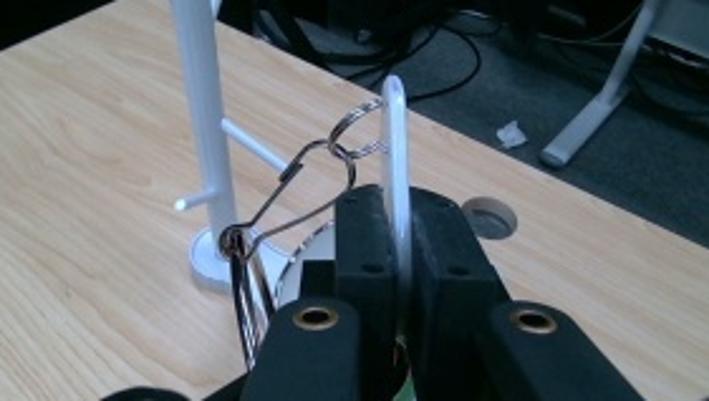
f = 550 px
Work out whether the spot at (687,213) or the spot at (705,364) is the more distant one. spot at (687,213)
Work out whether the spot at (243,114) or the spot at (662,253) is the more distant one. spot at (243,114)
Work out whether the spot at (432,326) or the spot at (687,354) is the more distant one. spot at (687,354)
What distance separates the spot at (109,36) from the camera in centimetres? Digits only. 64.0
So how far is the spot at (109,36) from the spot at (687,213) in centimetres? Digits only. 135.0
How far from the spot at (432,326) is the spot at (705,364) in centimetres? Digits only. 39.8
